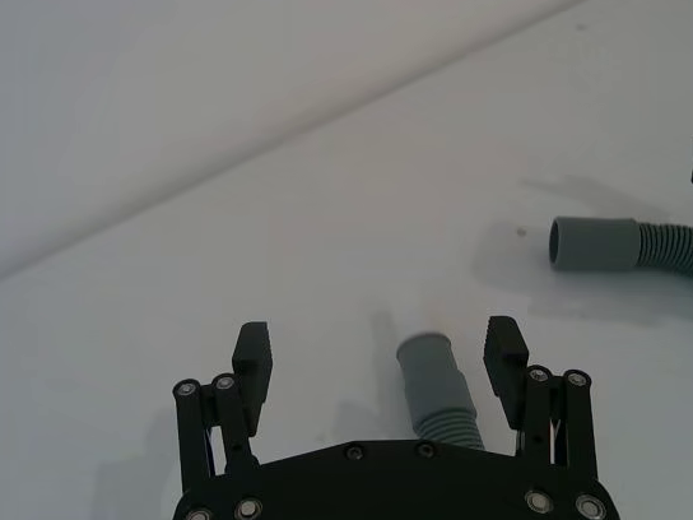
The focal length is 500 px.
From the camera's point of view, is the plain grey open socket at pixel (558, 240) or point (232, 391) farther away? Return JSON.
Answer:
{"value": "plain grey open socket at pixel (558, 240)"}
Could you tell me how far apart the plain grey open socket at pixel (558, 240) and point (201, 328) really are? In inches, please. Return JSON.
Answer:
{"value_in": 8.0}
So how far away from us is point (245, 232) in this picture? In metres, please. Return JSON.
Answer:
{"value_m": 0.322}
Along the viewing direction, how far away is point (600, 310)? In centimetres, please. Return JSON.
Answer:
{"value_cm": 25.8}
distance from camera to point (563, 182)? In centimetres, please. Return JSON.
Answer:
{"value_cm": 33.3}
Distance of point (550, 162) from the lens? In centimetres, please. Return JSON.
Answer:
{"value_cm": 34.8}
